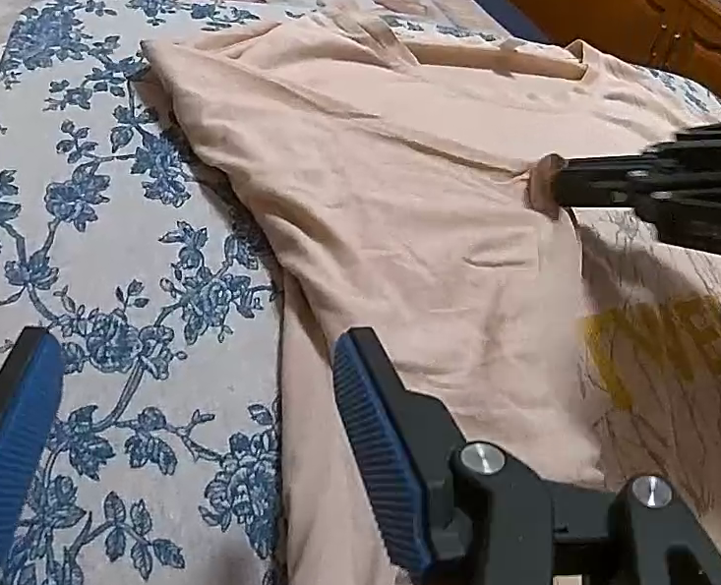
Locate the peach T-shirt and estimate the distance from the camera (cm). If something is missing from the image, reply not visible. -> (414,219), 25 centimeters
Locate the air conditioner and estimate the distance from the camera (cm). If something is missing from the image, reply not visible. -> not visible
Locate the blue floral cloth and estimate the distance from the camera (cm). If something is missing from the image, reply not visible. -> (109,280), 19 centimeters
